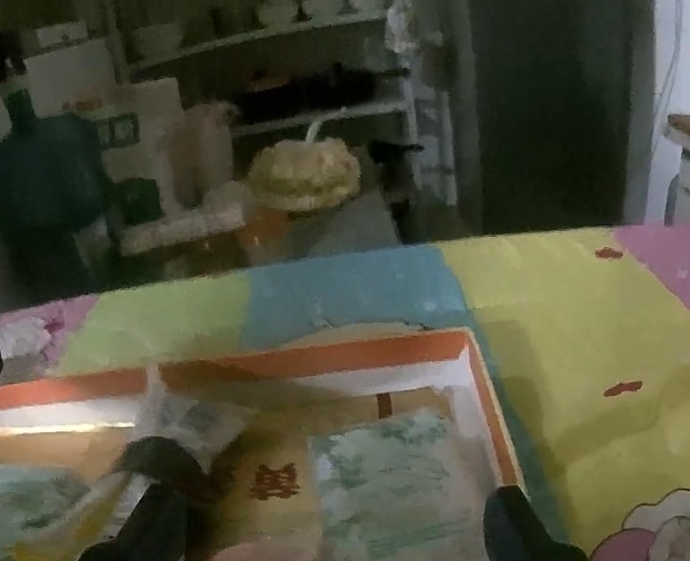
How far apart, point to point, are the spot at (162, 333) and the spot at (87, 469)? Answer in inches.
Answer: 4.7 inches
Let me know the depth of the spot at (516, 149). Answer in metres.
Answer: 1.763 metres
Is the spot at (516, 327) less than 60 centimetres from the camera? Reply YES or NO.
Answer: YES
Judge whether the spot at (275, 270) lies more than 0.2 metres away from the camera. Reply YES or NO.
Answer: YES
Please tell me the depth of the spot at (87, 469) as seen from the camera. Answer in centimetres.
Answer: 22.0 centimetres
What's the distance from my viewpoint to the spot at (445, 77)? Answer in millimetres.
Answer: 1967 millimetres
